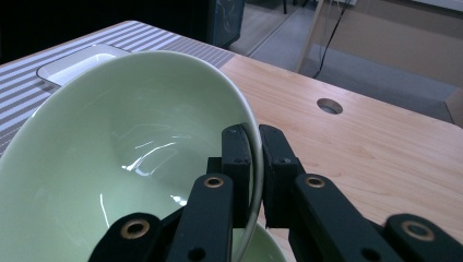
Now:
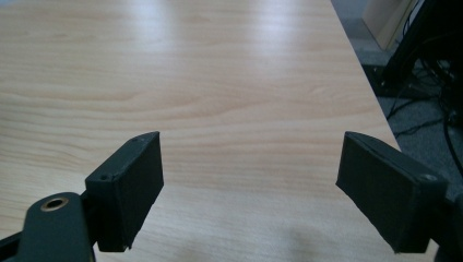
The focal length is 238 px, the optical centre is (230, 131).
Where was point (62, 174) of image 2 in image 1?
out of view
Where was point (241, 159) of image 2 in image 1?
out of view
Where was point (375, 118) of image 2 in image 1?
out of view
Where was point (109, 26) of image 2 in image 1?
[292, 140]
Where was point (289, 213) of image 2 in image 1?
out of view
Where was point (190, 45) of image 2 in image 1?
[367, 190]
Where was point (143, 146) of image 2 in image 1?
on the gripper
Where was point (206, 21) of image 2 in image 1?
[372, 158]
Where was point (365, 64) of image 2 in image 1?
hidden
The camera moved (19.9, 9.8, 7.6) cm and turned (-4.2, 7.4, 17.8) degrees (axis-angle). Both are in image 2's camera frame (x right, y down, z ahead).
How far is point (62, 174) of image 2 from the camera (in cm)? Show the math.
In image 1: out of view, so can't triangulate
Estimated depth ~ 14.9 cm
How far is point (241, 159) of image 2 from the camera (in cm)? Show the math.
In image 1: out of view, so can't triangulate
Estimated depth ~ 15.7 cm
